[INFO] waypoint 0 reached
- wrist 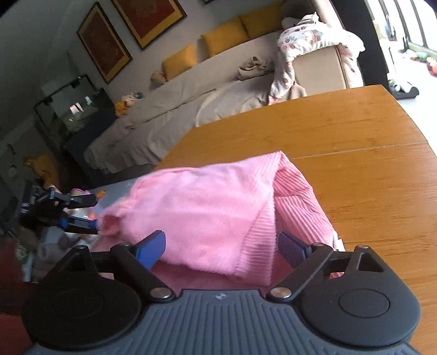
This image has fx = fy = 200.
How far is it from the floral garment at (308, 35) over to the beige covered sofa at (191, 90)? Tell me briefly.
About 130.5 cm apart.
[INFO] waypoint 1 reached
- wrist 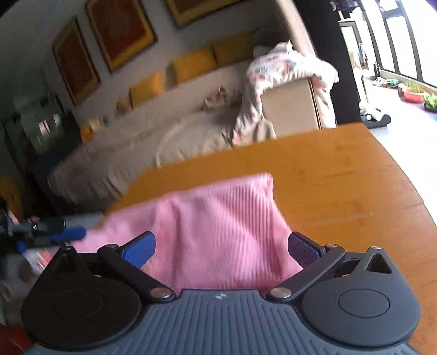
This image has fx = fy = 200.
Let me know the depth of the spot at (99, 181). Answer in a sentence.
I'd say 142.0 cm.
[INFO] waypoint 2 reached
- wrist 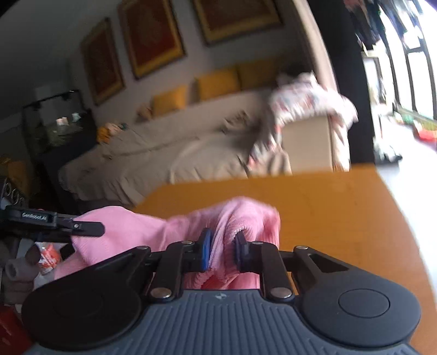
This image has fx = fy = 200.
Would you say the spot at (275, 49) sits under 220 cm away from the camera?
yes
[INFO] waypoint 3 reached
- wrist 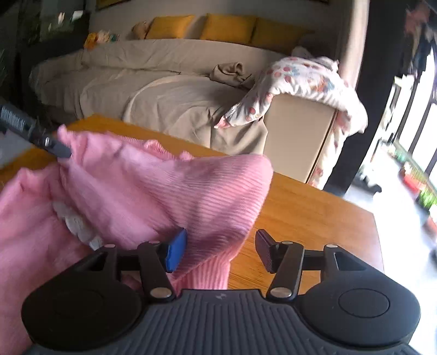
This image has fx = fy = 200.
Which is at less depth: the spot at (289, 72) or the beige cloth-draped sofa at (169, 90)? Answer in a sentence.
That's the spot at (289, 72).
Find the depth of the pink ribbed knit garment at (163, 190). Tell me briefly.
Approximately 15.8 cm.
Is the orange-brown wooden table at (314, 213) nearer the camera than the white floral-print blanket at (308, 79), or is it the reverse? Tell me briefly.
The orange-brown wooden table, it seems.
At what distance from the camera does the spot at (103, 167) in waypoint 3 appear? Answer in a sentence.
It's about 17.9 cm away.
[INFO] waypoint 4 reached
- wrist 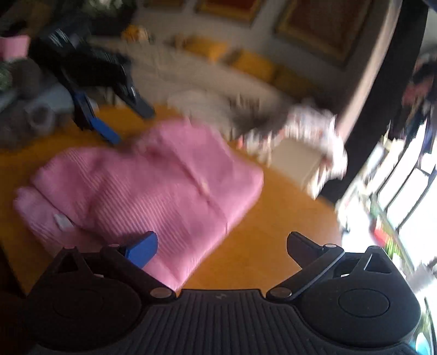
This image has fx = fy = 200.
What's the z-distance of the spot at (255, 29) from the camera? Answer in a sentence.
It's about 145.3 cm away.
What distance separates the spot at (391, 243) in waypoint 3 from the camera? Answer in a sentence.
I'd say 93.4 cm.
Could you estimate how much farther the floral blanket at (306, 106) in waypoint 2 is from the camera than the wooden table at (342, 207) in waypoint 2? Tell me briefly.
Approximately 40.9 cm.
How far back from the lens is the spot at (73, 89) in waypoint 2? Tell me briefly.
229.2 cm.
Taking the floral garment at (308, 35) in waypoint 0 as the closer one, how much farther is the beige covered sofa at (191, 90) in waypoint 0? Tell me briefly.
Just about 111.3 cm.
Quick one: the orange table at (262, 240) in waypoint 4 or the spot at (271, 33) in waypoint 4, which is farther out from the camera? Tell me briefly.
The spot at (271, 33) in waypoint 4.
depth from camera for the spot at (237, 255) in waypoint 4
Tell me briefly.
About 24.1 cm from the camera.
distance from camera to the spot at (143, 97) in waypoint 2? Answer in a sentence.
It's about 197.5 cm away.
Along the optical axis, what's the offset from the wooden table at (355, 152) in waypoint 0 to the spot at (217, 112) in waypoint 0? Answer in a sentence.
It's 85.6 cm deeper.
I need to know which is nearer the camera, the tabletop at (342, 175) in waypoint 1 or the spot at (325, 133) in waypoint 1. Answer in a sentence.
It's the tabletop at (342, 175) in waypoint 1.
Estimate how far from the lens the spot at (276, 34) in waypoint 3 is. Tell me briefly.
Maybe 104.0 cm.
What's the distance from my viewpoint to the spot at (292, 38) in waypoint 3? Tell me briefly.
About 100.4 cm.
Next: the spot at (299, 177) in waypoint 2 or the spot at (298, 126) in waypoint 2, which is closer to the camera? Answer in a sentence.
The spot at (299, 177) in waypoint 2 is closest.
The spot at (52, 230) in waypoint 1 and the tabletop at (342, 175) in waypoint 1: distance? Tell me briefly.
~42.8 cm
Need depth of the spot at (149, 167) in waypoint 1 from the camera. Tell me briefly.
Looks like 114.1 cm.
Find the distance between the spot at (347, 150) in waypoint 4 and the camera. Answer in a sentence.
I'd say 116.6 cm.
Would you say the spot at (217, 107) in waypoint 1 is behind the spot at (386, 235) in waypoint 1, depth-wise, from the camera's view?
yes
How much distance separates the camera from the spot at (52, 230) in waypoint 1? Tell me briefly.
Somewhere near 21.6 cm.
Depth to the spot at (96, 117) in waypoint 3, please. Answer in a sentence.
That's 37.8 cm.
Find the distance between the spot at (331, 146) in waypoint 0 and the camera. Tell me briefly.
26.5 cm.
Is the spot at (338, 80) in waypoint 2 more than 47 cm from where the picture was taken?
yes
